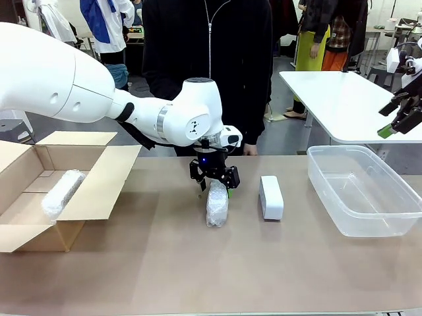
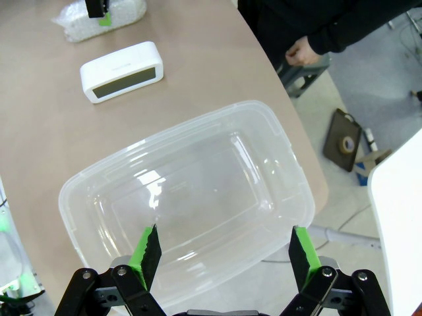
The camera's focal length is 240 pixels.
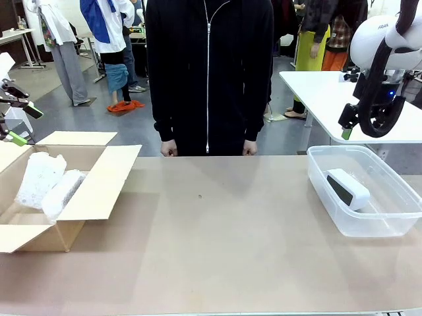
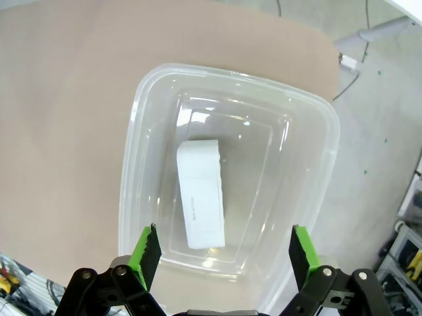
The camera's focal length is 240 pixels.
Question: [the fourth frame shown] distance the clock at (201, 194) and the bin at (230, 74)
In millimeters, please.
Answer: Close to 137 millimeters.

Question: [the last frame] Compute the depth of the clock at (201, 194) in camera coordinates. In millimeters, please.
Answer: 274 millimeters or so.

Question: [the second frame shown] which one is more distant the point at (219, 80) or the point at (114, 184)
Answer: The more distant is the point at (219, 80).

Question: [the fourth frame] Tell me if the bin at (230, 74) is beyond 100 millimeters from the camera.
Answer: Yes

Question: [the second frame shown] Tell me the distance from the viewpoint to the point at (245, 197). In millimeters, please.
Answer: Depth: 414 millimeters.

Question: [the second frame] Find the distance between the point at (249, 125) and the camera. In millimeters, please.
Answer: About 382 millimeters.

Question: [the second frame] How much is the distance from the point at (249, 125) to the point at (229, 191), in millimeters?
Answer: I get 116 millimeters.

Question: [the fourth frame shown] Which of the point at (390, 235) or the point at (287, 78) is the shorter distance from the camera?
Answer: The point at (287, 78) is nearer.

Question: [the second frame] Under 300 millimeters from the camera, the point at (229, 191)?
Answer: No

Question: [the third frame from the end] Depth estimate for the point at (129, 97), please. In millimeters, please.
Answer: That's 398 millimeters.

